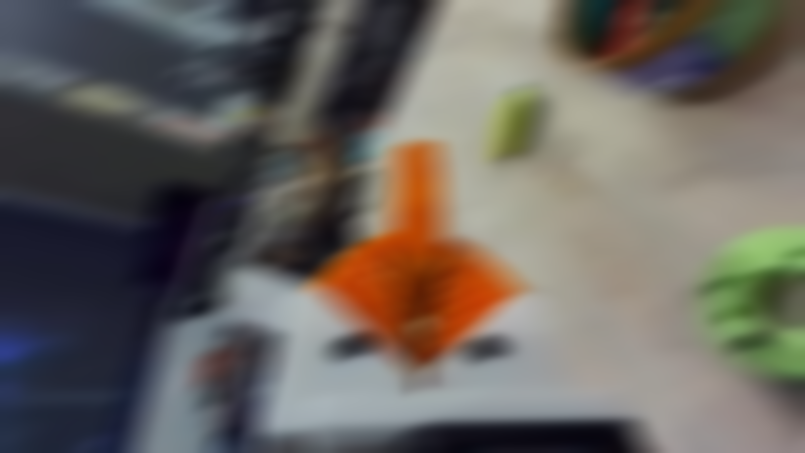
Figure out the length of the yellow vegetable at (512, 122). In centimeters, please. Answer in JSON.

{"answer_cm": 9.2}

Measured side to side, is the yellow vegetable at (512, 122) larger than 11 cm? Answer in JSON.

{"answer": false}

